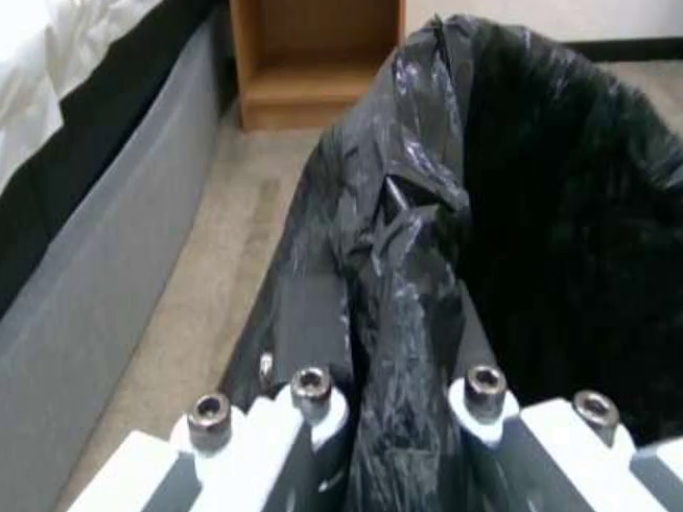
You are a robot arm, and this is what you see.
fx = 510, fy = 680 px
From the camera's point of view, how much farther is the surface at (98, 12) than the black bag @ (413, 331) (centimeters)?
That's about 52.2 centimeters.

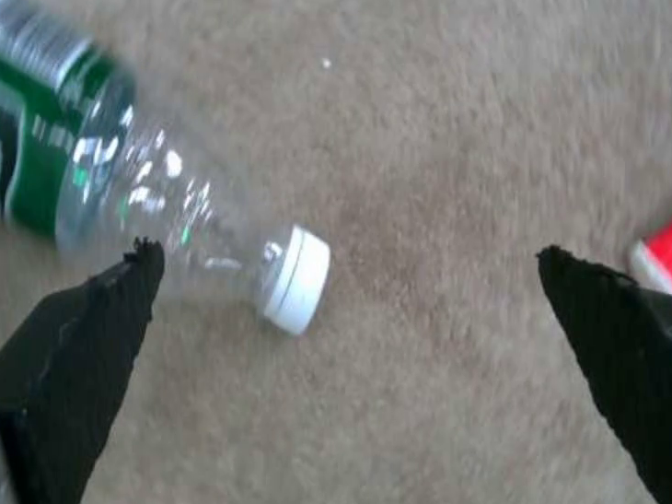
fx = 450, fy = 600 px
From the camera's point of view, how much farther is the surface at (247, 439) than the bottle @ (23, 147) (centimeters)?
That's about 5.1 centimeters.

